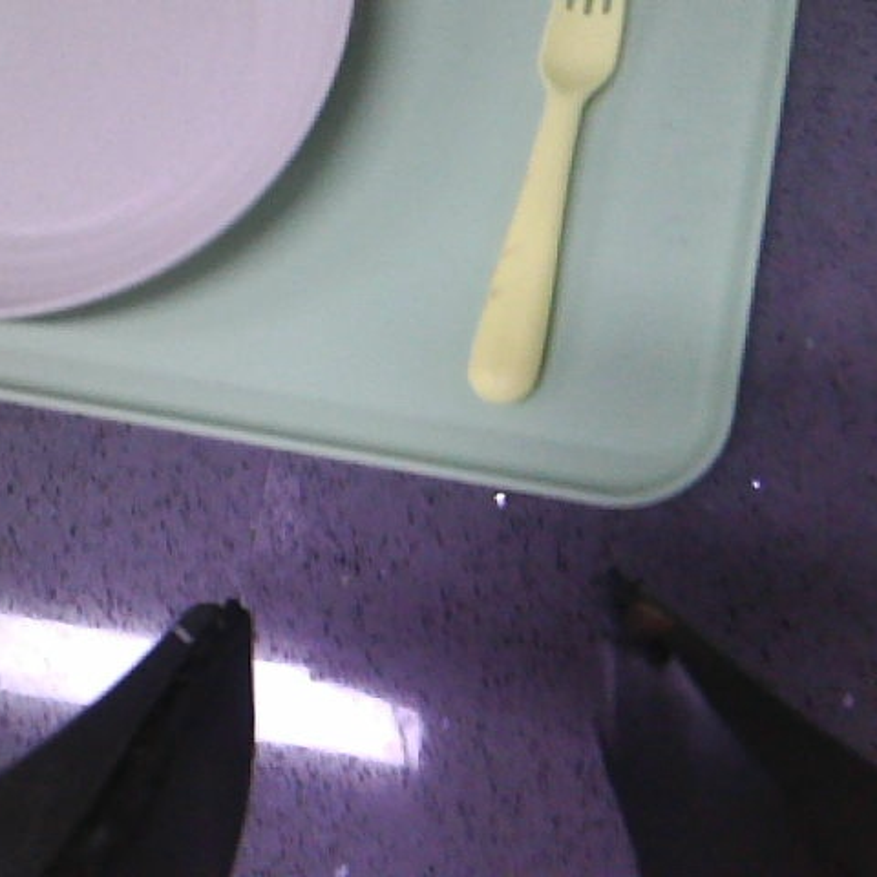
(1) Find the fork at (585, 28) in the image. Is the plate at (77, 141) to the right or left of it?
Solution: Left
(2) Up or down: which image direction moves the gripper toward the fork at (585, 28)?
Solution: Up
